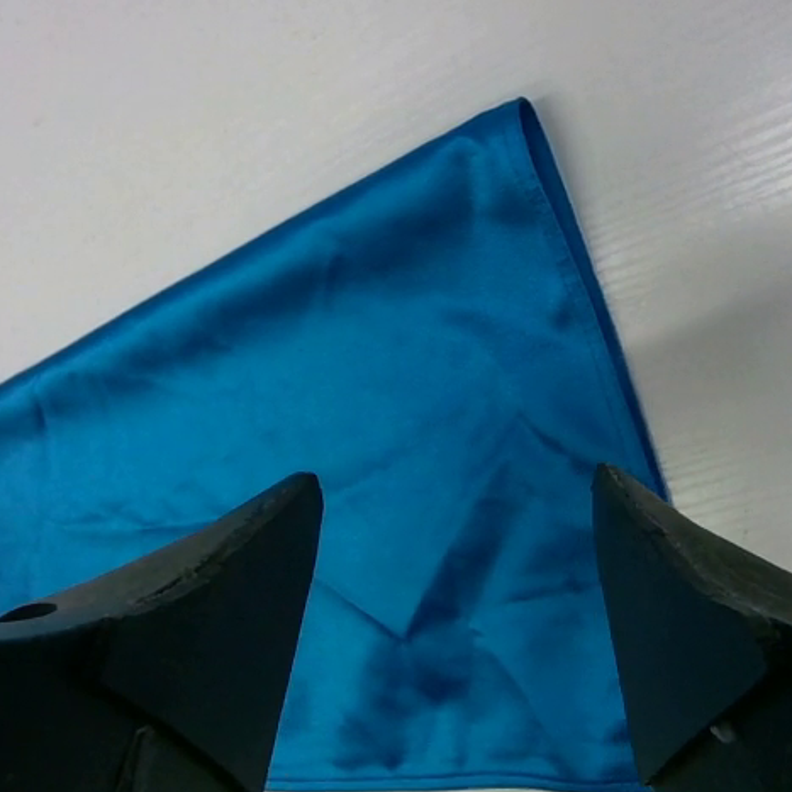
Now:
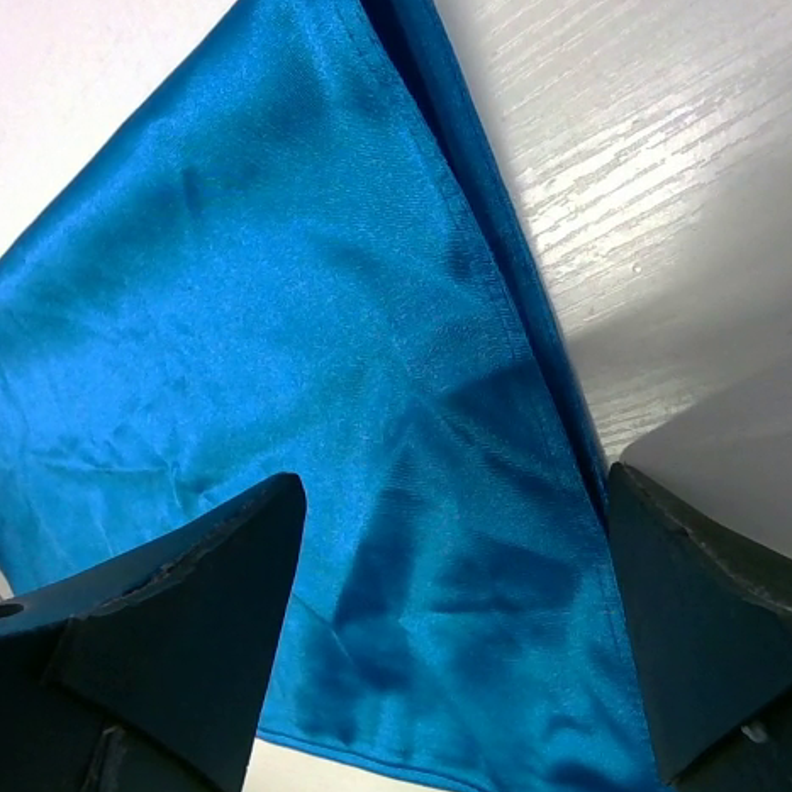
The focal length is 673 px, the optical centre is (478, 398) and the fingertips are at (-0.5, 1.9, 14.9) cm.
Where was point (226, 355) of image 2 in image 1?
[327, 405]
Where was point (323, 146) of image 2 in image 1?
[462, 241]
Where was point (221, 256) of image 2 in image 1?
[342, 323]
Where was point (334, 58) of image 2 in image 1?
[496, 184]
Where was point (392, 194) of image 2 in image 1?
[515, 273]
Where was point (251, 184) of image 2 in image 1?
[391, 267]
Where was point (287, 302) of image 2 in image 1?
[400, 356]
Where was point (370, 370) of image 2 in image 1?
[473, 405]
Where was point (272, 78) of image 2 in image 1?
[435, 195]
